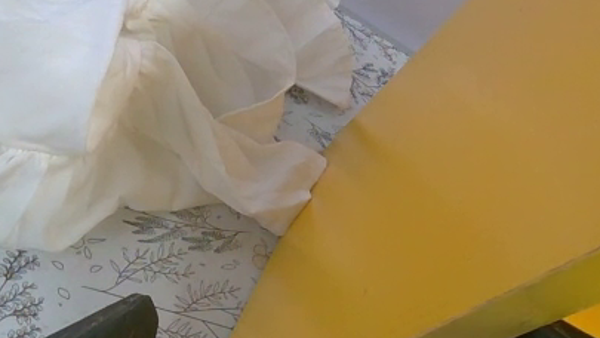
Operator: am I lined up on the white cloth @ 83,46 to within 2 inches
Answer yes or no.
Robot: No.
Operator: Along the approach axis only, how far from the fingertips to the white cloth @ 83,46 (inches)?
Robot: 5.1 inches.
